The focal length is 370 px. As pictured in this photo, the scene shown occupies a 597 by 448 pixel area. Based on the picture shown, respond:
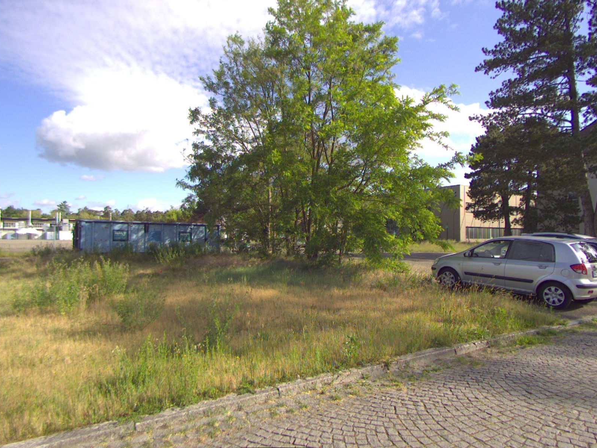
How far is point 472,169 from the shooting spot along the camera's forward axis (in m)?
53.9

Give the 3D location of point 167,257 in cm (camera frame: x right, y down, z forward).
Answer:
(-452, 112, 1239)

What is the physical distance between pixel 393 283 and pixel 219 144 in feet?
28.9

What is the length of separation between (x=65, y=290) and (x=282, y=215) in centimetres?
786

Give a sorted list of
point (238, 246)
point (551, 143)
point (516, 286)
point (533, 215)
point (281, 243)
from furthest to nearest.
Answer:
point (533, 215) > point (551, 143) > point (238, 246) > point (281, 243) > point (516, 286)

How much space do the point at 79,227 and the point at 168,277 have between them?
767 centimetres

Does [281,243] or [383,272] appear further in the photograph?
[281,243]

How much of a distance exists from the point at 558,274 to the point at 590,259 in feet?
2.75

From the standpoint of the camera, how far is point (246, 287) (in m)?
8.91

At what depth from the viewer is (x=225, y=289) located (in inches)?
345

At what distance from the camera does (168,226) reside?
691 inches

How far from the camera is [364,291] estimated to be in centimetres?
908

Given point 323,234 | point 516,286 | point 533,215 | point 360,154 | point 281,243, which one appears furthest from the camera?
point 533,215

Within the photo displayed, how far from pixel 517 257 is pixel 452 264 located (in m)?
1.61

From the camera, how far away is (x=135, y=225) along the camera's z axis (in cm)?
1663

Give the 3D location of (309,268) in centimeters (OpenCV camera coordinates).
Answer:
(33, 132, 1147)

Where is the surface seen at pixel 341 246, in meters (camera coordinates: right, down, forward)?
(1.39, 0.71, 12.08)

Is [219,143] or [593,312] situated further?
[219,143]

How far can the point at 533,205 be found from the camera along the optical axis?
4832 centimetres

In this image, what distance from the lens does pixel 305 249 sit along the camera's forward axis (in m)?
12.3

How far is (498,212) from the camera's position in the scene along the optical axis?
48.7 meters

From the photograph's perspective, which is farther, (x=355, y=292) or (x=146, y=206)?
(x=146, y=206)

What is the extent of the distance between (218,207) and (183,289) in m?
6.50
